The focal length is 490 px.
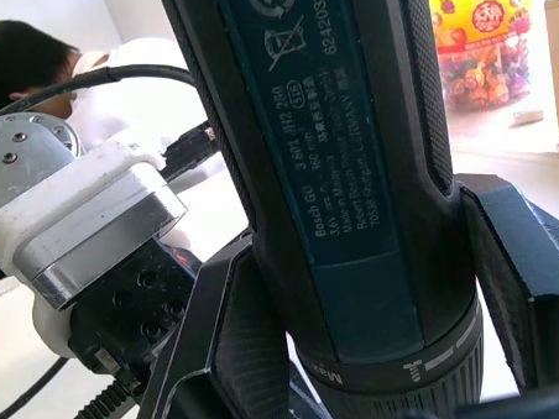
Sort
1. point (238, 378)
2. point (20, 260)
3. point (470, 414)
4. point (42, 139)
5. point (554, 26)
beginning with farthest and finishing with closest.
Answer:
point (554, 26) > point (42, 139) > point (20, 260) > point (238, 378) > point (470, 414)

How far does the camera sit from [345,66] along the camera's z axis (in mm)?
60

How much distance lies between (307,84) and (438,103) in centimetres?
2.0

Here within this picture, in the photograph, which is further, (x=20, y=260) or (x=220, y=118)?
(x=20, y=260)

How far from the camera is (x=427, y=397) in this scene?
82 mm

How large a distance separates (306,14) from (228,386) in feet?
0.158

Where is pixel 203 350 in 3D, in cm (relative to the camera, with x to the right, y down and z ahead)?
(-1.0, 1.9, 6.5)

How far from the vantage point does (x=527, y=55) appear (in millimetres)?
520

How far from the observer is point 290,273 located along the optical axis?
0.075 m

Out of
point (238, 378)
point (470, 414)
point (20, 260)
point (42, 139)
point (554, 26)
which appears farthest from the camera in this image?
point (554, 26)

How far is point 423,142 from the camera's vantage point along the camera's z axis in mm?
65

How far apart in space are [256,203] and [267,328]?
23mm

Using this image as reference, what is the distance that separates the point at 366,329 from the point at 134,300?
11.6 centimetres

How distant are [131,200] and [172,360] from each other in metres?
0.081

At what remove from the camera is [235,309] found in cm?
7.3

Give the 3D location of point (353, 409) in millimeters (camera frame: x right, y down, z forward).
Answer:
(13, 36, 85)

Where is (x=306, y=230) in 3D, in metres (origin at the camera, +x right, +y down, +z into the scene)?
(0.004, 0.003, 0.069)

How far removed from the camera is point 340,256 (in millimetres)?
70

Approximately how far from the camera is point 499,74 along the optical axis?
1.741ft

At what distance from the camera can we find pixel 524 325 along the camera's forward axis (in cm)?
5.7

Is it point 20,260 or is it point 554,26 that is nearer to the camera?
point 20,260

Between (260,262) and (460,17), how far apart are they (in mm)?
523

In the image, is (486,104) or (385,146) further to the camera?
(486,104)
